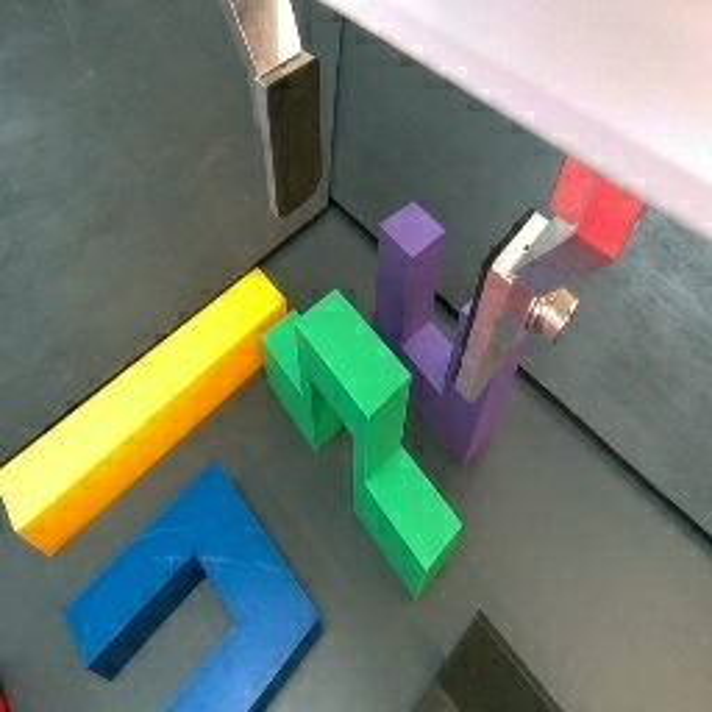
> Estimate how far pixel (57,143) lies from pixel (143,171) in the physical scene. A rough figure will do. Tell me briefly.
0.06 m or so.
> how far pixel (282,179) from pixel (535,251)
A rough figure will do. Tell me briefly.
About 0.08 m, straight-line.
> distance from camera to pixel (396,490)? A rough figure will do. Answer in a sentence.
I'd say 0.25 m.
